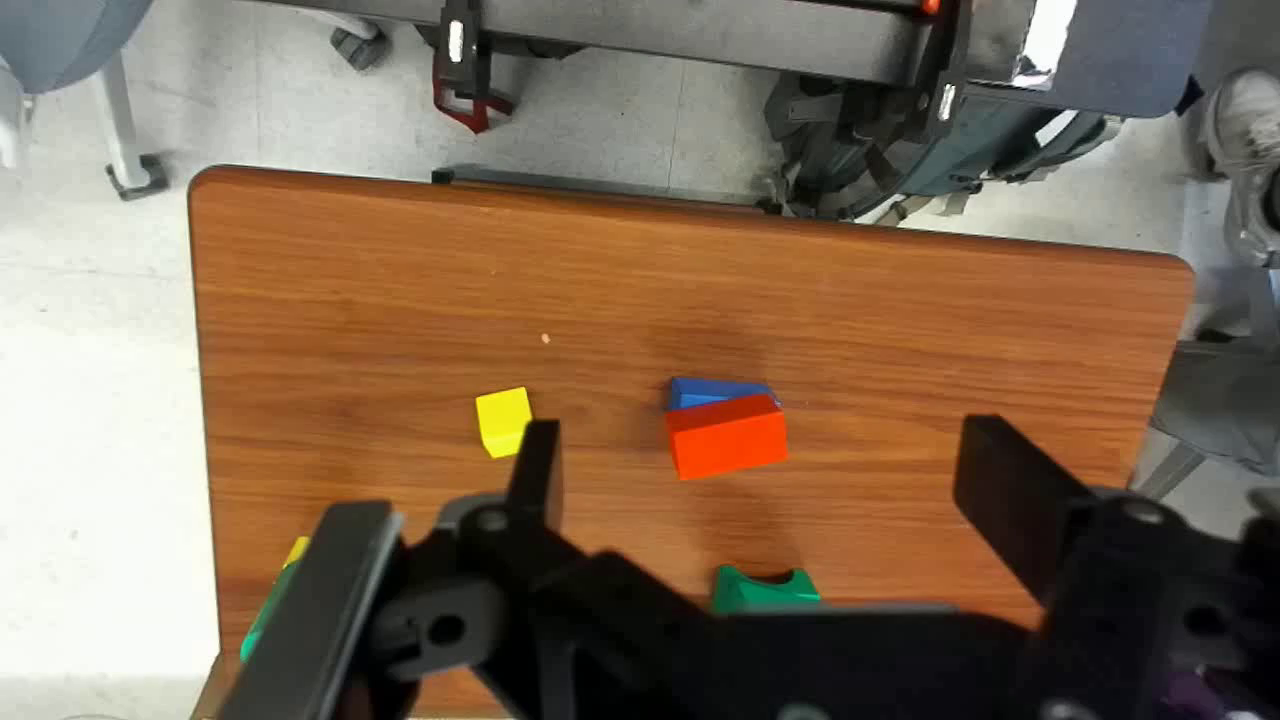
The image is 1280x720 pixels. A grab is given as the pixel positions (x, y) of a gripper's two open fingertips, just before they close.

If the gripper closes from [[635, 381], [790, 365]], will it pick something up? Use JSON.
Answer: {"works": false, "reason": "slips"}

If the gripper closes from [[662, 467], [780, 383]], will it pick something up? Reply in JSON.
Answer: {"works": true}

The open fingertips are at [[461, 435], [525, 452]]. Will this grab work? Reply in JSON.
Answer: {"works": true}

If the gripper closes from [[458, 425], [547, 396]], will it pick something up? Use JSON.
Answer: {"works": true}

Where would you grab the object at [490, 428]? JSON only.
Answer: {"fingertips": [[460, 406], [530, 431]]}

